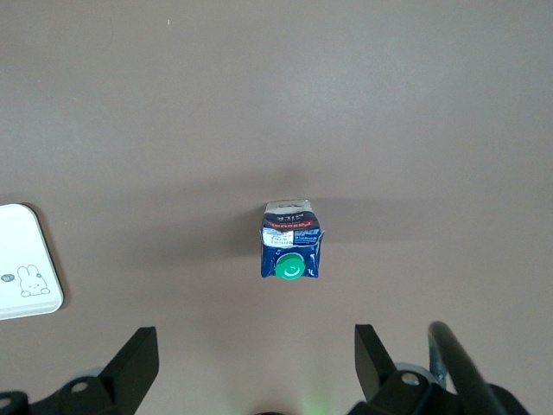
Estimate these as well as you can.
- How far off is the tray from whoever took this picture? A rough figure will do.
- roughly 639 millimetres
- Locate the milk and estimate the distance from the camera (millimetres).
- (292, 241), 388 millimetres
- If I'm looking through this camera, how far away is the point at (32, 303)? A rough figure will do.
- roughly 652 millimetres
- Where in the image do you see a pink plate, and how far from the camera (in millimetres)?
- not in the image
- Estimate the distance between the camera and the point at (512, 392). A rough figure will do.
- roughly 652 millimetres
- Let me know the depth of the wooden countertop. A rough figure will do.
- not in this picture
